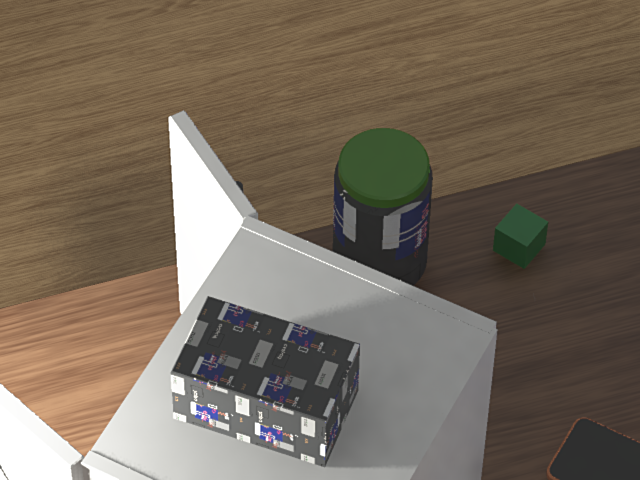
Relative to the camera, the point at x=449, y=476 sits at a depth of 2.1 meters.
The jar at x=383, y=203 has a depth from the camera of 2.3 meters.
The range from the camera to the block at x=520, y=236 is 2.4 meters.
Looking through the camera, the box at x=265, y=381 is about 1.9 meters away.
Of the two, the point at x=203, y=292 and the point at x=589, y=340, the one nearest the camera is the point at x=203, y=292.
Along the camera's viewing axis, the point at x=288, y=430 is 2.0 meters out.
